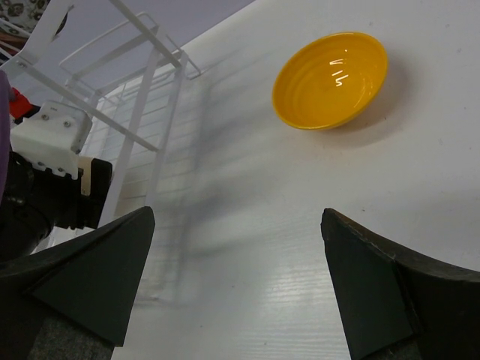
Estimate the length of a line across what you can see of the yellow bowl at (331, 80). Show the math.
Physical size ≈ 12.5 cm
Opposite edges: (288, 123), (373, 38)
Size in pixels = √((373 − 288)² + (123 − 38)²) = 120 px
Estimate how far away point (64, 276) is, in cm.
7.8
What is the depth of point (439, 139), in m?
0.283
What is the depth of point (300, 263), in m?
0.307
